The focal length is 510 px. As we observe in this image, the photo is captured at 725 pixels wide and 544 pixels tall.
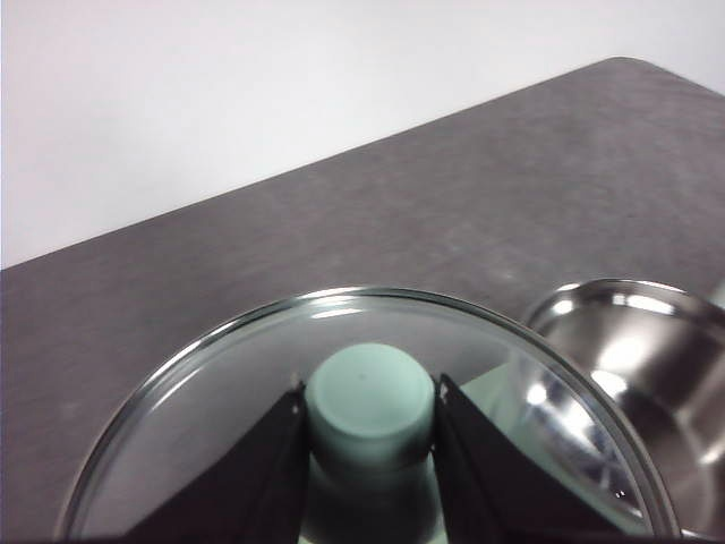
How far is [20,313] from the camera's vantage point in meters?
0.48

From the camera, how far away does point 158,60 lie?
481mm

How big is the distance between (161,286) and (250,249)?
95 mm

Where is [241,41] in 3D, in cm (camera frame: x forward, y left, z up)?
(51.4, 12.8, 23.0)

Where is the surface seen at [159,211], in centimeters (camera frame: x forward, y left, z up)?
(57.8, 23.7, 6.9)

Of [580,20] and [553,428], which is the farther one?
[580,20]

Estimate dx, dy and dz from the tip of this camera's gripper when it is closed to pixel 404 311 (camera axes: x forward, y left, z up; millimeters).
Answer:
(66, -12, 15)

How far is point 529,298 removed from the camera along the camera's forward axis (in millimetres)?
502

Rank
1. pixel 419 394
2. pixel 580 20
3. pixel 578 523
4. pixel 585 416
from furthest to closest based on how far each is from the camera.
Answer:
pixel 580 20 > pixel 585 416 > pixel 419 394 > pixel 578 523

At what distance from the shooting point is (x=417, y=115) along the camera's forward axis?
2.325ft

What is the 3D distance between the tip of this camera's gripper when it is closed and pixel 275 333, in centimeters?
6.7

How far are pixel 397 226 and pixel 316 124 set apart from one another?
168 millimetres

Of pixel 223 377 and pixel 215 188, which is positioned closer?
pixel 223 377

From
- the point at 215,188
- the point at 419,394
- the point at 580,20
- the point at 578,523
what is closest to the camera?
the point at 578,523

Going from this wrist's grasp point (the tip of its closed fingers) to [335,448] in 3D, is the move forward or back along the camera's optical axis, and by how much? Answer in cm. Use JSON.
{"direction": "back", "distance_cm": 1.9}

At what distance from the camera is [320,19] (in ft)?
1.79

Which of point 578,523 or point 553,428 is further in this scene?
point 553,428

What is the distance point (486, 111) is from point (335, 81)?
25.1 centimetres

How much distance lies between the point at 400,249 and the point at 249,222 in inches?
6.77

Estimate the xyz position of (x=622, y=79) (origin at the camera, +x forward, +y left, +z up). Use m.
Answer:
(0.816, -0.397, 0.304)

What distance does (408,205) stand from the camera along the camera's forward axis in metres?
0.60

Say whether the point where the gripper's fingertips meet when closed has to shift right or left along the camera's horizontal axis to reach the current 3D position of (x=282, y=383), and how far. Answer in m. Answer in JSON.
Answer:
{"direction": "left", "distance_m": 0.030}

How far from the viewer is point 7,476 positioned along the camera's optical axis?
1.227 ft

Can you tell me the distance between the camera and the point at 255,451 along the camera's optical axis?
0.09 meters

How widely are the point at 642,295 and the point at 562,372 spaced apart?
7.41 inches

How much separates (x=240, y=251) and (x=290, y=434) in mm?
469

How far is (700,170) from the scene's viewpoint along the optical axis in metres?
0.65
